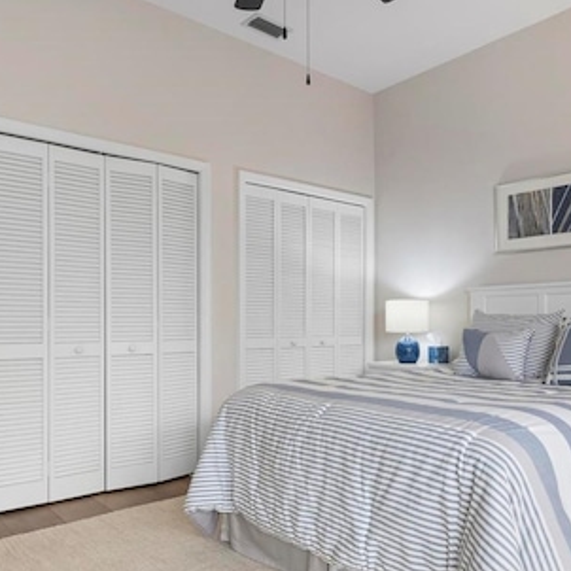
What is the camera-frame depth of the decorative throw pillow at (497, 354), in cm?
302.7
